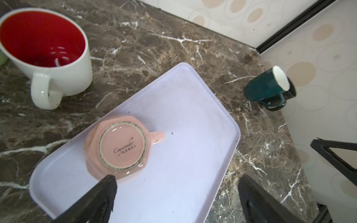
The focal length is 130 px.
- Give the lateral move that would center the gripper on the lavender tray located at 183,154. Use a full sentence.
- The TCP must translate sideways to align with the lavender tray located at 183,154, by 1.8 cm right.
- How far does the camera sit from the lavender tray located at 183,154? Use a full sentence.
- The distance between the lens and the lavender tray located at 183,154 is 28.1 cm.
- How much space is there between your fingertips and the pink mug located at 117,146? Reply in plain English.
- Straight-line range from the fingertips to the pink mug located at 117,146: 7.0 cm.
